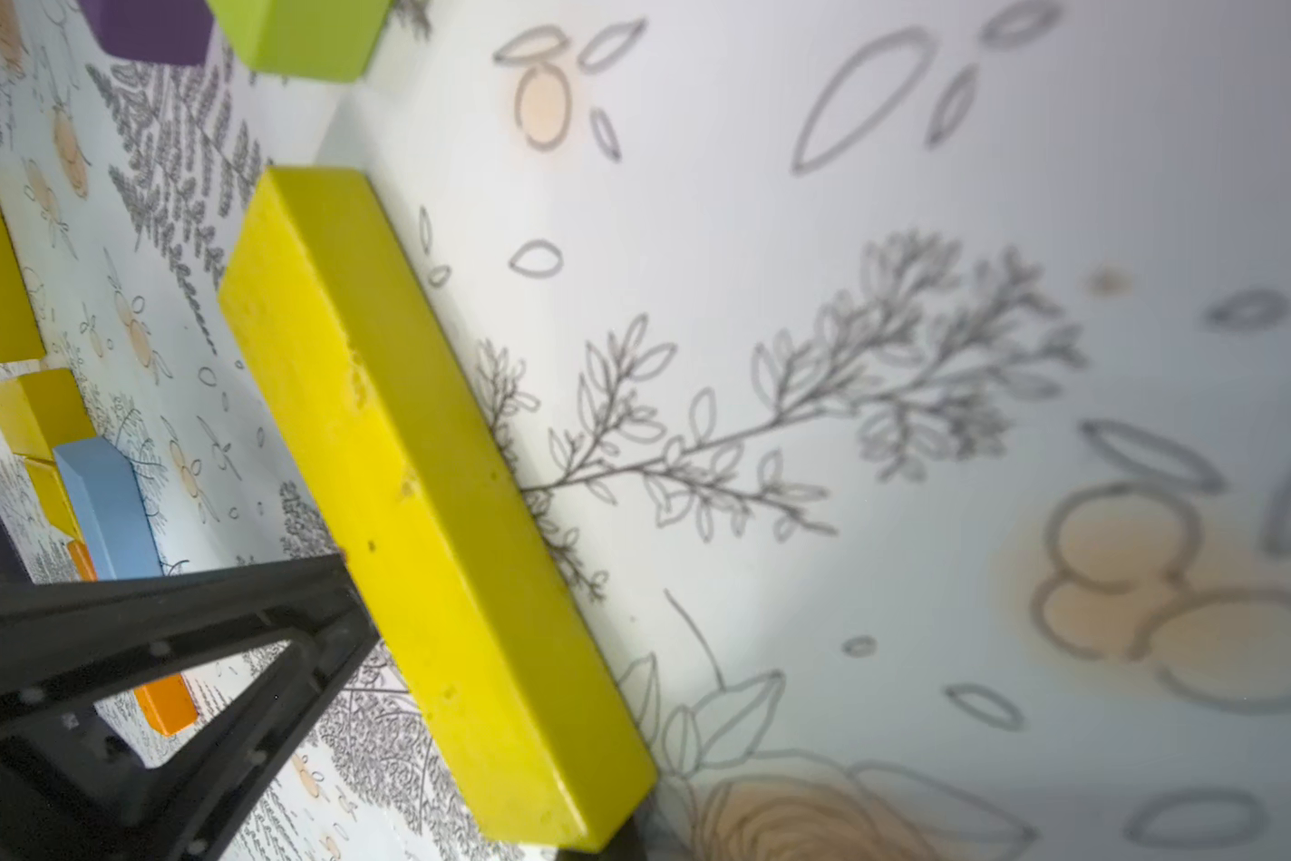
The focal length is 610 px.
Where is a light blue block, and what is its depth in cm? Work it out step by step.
Position in the image: (101, 486)
Edge pixels: (77, 521), (142, 499)
Apparent size = √((142 − 77)² + (521 − 499)²) = 69 px
Real size ≈ 2.4 cm
Depth = focal length × real size / apparent size = 610 × 2.4 / 69 = 21.2 cm
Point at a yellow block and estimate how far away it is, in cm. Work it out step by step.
Position in the image: (325, 308)
Edge pixels: (261, 178), (591, 849)
Apparent size = √((591 − 261)² + (849 − 178)²) = 748 px
Real size ≈ 9.0 cm
Depth = focal length × real size / apparent size = 610 × 9.0 / 748 = 7.3 cm
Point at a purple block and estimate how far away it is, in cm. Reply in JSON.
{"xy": [143, 5], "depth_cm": 9.0}
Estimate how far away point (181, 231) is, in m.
0.131
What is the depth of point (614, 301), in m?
0.067
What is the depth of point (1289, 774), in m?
0.044
